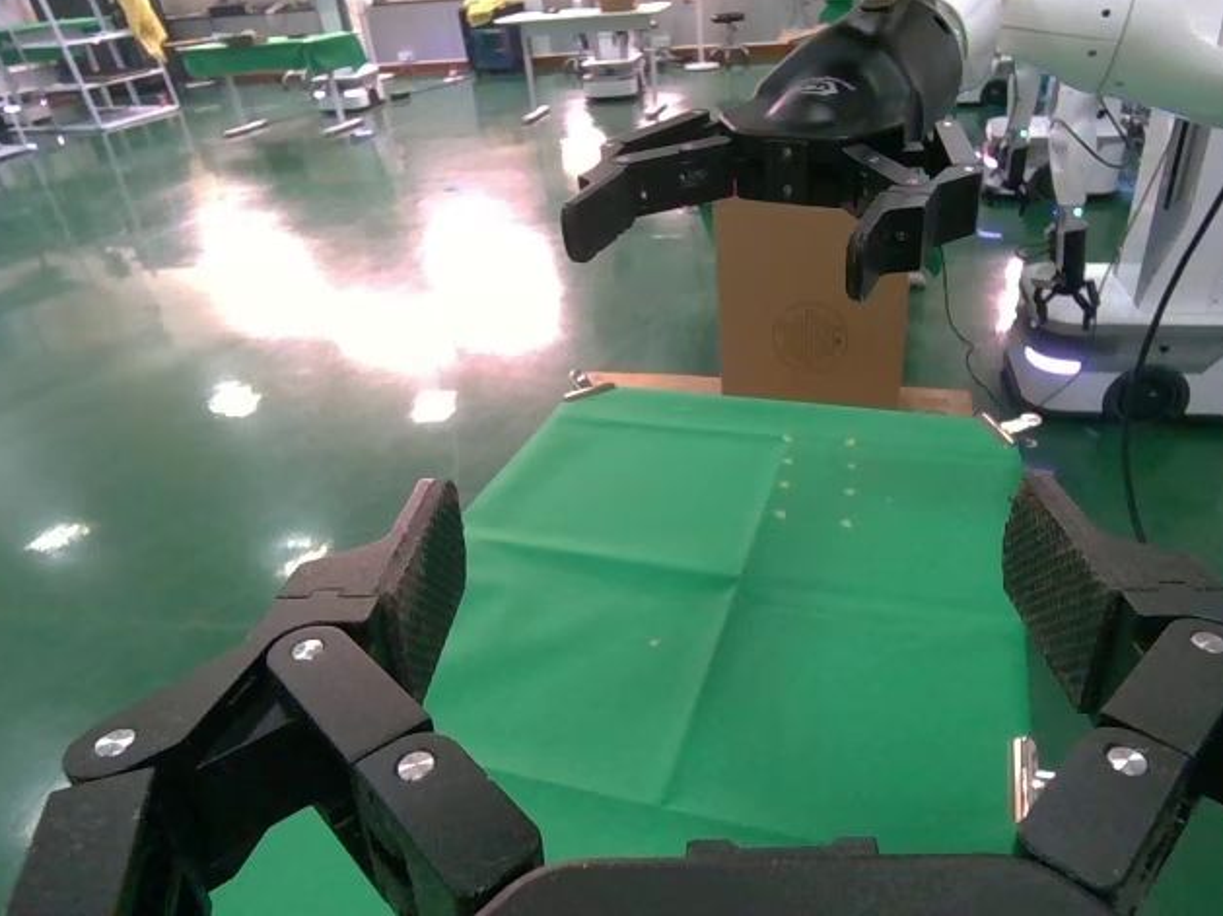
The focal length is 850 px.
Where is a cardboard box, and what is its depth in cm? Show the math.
Position in the image: (811, 343)
Opposite edges: (719, 295), (906, 311)
Size in pixels = sqrt((906 - 719)**2 + (311 - 295)**2) = 188 px
Actual size ~ 46.4 cm
Depth = focal length * actual size / size in pixels = 850 * 46.4 / 188 = 209.8 cm
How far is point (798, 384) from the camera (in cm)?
222.5
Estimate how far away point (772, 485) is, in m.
1.02
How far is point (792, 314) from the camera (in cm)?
212.0
